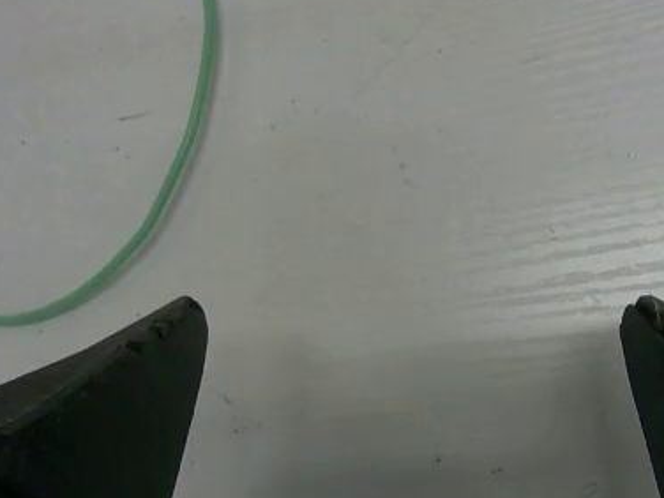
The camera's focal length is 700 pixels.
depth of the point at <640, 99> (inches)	7
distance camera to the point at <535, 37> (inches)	7
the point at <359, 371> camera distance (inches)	8
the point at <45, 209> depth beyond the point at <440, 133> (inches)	2
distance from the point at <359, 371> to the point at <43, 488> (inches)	4
